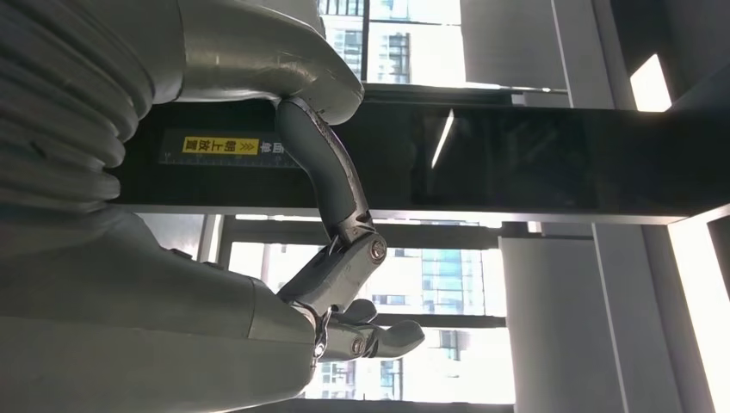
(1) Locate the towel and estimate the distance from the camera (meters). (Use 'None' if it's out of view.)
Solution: None
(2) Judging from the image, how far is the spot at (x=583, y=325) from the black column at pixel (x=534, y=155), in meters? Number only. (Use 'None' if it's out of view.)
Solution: 2.25
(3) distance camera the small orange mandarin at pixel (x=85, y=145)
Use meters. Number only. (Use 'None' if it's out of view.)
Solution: None
